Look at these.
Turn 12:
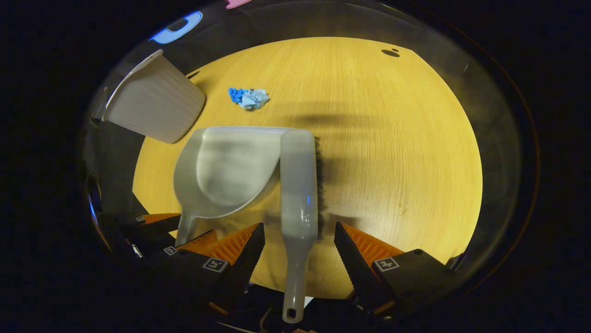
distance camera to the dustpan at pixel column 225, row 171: 21 centimeters.
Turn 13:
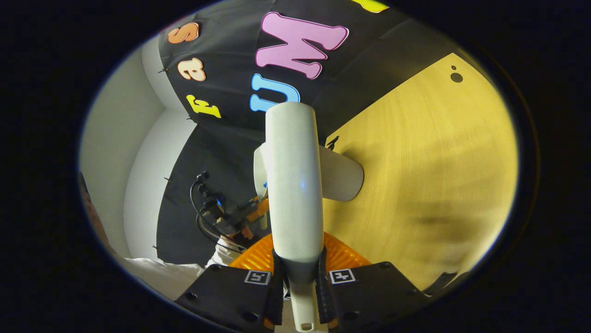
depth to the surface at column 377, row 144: 52 centimeters.
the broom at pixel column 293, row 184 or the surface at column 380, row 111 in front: The broom at pixel column 293, row 184.
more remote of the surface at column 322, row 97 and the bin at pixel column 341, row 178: The surface at column 322, row 97.
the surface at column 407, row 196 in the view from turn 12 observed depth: 15 centimeters.
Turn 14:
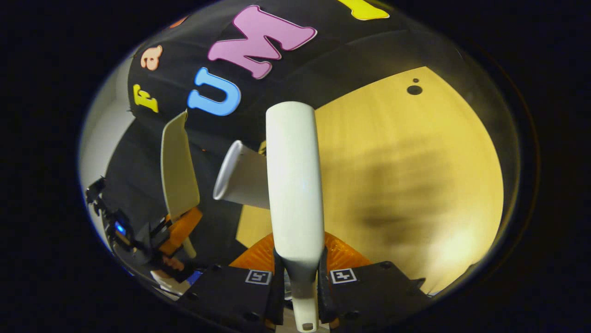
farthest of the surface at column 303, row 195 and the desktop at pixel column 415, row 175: The desktop at pixel column 415, row 175.
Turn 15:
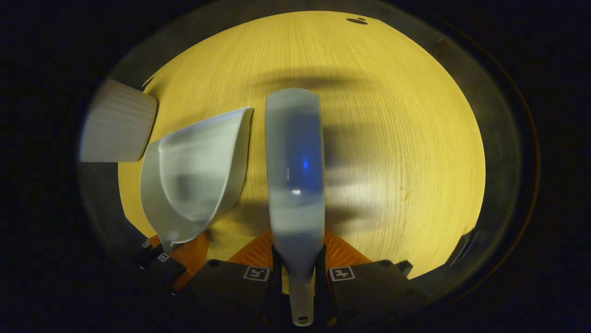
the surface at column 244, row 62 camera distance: 14 centimeters.
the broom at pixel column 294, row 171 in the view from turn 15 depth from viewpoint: 8 centimeters.
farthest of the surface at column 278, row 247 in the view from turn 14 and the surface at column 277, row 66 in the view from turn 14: The surface at column 277, row 66 in the view from turn 14.
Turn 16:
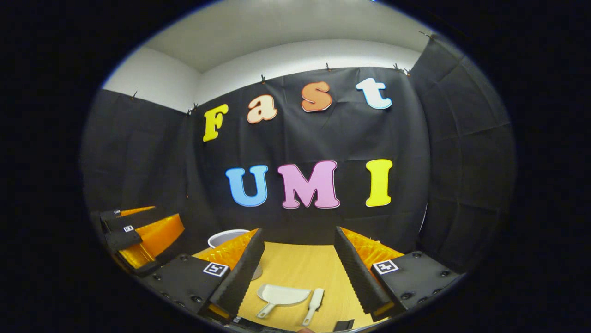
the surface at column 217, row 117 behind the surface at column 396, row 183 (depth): 18 centimeters.
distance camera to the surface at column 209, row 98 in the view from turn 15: 15 centimeters.
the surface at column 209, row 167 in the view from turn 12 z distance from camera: 22 centimeters.
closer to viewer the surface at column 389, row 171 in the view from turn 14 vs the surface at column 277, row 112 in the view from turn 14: The surface at column 277, row 112 in the view from turn 14.
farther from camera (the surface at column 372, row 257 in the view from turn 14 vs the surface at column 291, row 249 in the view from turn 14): The surface at column 372, row 257 in the view from turn 14.
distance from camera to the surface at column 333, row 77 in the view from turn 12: 22 centimeters.
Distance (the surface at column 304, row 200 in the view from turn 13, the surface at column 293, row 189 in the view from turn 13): 1 centimeter.
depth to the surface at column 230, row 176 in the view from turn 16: 68 centimeters.
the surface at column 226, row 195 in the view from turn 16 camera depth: 70 centimeters.
